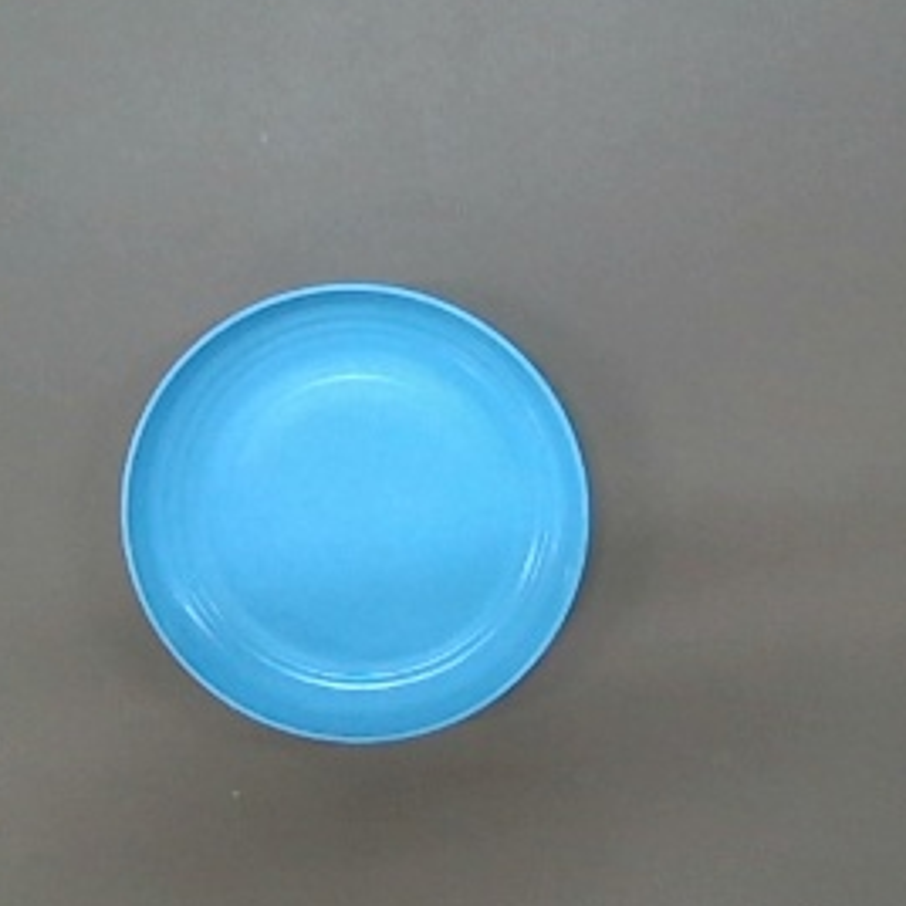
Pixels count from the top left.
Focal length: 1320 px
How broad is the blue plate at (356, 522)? About 7.7 in.
